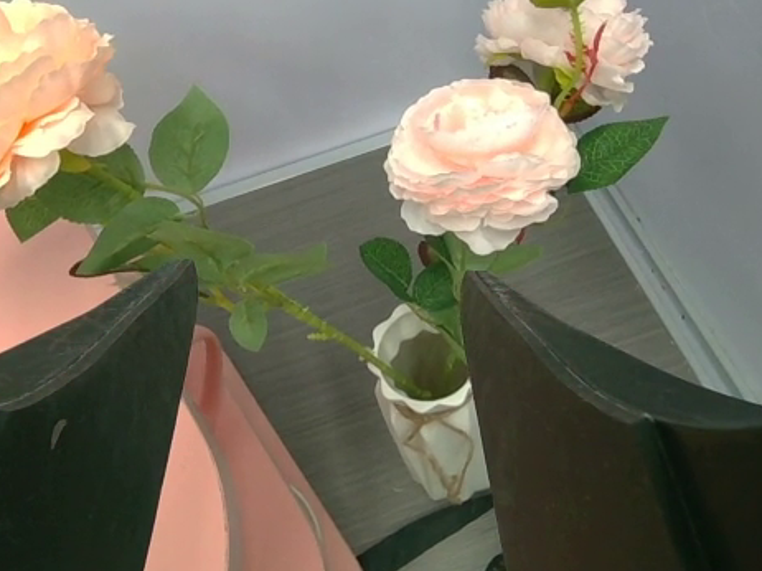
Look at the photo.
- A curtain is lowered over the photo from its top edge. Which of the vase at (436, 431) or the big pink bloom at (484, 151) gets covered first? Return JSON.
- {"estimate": "the big pink bloom"}
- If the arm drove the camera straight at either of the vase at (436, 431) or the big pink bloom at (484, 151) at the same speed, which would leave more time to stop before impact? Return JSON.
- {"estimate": "the vase"}
